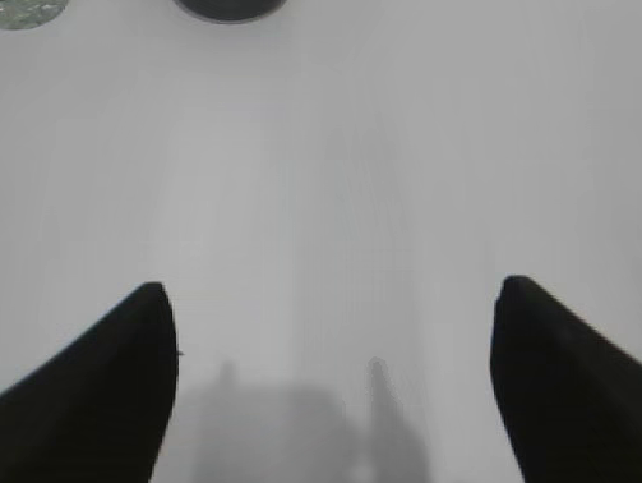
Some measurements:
need distance pixel [74, 404] to pixel [511, 129]
(Unit: cm) Just the number. -> 32.9
Give an estimate of the distance between pixel [555, 465] and pixel [380, 395]. (Unit: cm) Just the number. -> 19.1
Estimate the camera's range to pixel [380, 459]. (Unit: cm) Just the number. -> 26.8
I'd like the distance from the camera to pixel [511, 129]. (Unit: cm) Just the number. -> 36.5
